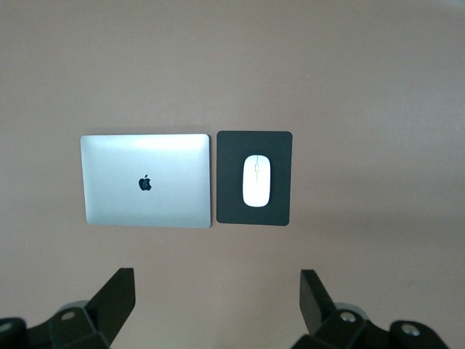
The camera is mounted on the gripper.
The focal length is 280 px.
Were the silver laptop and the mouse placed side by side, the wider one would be the silver laptop.
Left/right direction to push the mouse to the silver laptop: left.
